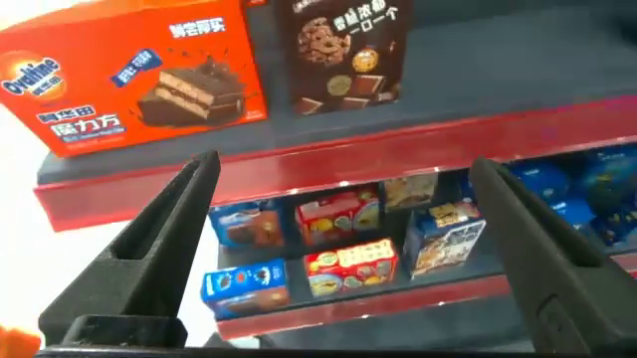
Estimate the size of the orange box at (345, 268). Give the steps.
True size ≈ 14.4 cm
Endpoints: (308, 276), (396, 258)
Size in pixels = sqrt((396 - 308)^2 + (276 - 258)^2) = 90 px
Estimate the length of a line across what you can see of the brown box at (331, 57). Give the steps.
True size ≈ 8.3 cm
Endpoints: (287, 57), (403, 57)
Size in pixels = 403 - 287 = 116 px
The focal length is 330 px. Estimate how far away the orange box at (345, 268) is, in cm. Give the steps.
Distance from the camera = focal length * true size / size in pixels = 330 * 14.4 / 90 = 52.8 cm
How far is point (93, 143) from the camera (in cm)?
24.7
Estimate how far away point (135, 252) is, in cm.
8.4
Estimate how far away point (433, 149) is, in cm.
25.6
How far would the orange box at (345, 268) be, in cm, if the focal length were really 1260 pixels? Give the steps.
Distance from the camera = focal length * true size / size in pixels = 1260 * 14.4 / 90 = 201.6 cm
